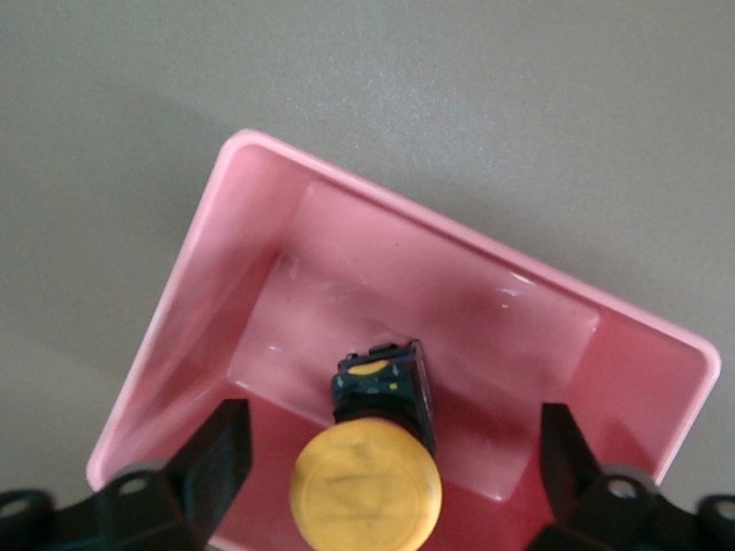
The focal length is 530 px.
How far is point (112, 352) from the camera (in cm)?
21.0
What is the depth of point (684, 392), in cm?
14.6
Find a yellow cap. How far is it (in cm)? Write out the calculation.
Location: (367, 482)
Edge pixels: (291, 484), (440, 484)
Size in the image = 440 - 291 = 149 px
Physical size ~ 3.8 cm
Distance = focal length * physical size / size in the image = 530 * 3.8 / 149 = 13.5 cm
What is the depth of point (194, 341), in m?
0.164
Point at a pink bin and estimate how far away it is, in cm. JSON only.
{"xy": [306, 266], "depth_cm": 20.6}
